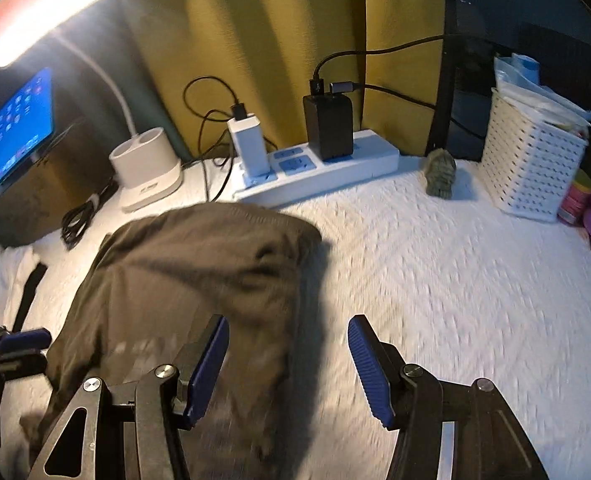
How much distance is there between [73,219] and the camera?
277 millimetres

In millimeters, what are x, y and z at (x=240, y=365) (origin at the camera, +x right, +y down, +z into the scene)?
(-32, 74, 137)

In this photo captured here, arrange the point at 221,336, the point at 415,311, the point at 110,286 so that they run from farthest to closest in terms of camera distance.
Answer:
the point at 110,286
the point at 415,311
the point at 221,336

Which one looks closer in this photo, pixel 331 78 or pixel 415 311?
pixel 415 311

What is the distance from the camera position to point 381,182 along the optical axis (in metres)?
0.268

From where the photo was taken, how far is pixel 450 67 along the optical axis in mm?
193

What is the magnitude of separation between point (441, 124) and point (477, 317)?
232 mm

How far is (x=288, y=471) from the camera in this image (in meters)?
0.105

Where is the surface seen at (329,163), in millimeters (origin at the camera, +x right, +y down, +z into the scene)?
(35, -80, 258)

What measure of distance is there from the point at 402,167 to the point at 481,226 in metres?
0.119

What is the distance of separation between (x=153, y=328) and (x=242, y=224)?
113 mm

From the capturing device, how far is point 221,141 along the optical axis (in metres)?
0.336

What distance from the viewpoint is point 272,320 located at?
0.151 meters

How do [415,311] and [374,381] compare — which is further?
[415,311]

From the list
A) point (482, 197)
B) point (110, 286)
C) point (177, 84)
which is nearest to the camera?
point (110, 286)

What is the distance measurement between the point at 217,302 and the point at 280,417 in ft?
0.288

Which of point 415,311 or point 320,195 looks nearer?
point 415,311

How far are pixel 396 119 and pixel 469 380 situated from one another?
0.900 feet

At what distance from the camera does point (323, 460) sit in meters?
0.108

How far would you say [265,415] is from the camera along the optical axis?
115 mm

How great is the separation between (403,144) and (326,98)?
0.429 ft

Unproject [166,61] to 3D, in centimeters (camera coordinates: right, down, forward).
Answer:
(-15.5, -22.2, 22.9)

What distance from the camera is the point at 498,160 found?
206 millimetres
